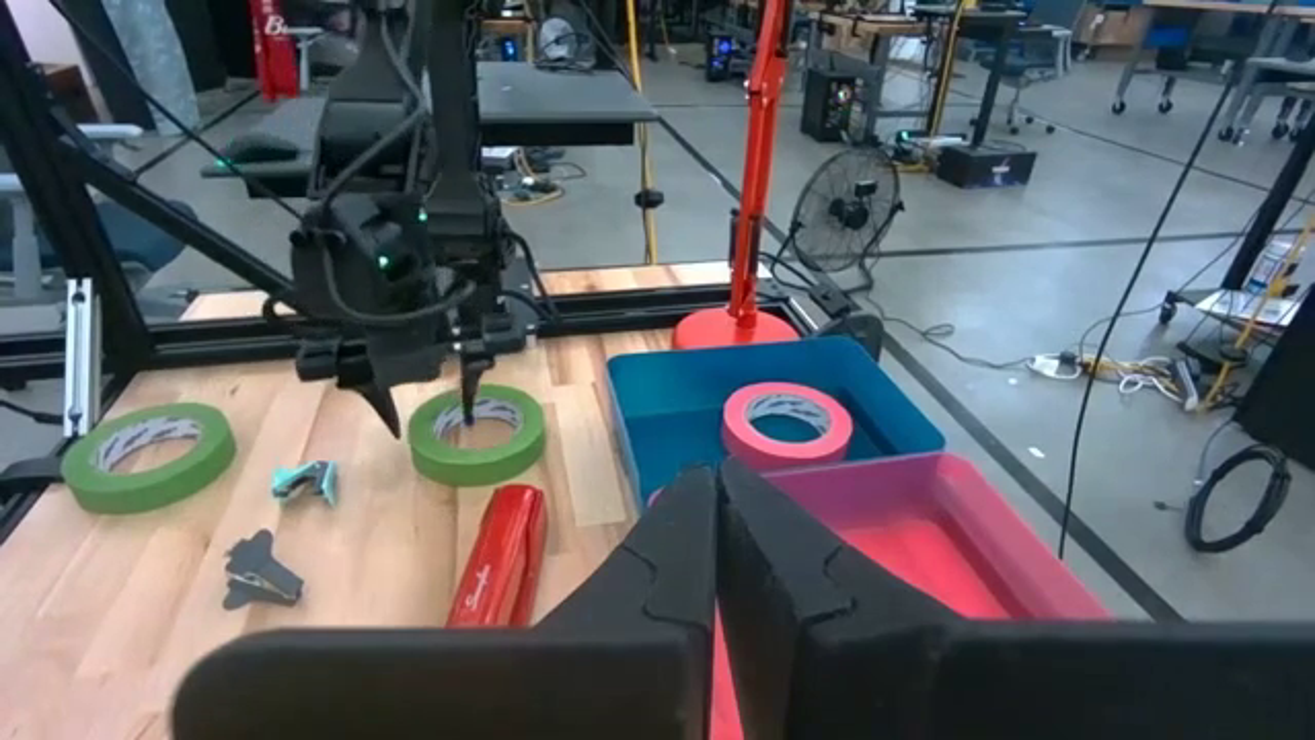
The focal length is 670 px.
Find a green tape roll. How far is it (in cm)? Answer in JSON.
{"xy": [111, 492], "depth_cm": 51.7}
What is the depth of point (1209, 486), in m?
1.686
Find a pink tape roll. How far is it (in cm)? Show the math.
Position in the image: (765, 399)
Edges: (724, 426), (851, 426)
Size in pixels = 851 - 724 = 127 px
True size ≈ 11.7 cm
Distance = focal length * true size / size in pixels = 670 * 11.7 / 127 = 61.7 cm
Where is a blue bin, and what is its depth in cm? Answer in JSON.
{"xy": [672, 387], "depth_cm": 65.2}
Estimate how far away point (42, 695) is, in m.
0.400
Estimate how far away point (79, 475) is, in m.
0.527
